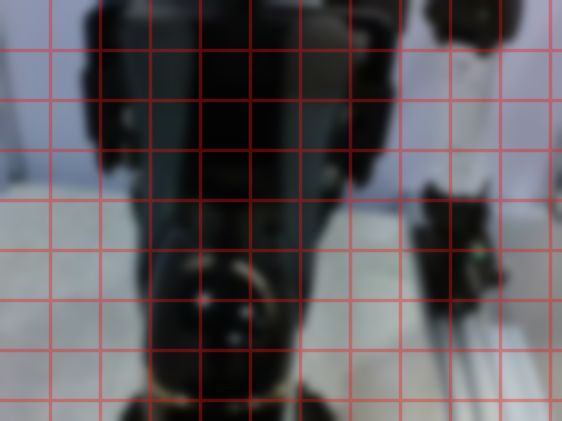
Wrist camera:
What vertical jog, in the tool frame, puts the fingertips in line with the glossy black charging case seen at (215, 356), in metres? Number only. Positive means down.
-0.028
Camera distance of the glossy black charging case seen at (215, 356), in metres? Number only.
0.073
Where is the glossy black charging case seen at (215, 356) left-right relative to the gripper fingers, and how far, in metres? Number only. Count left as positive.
+0.002
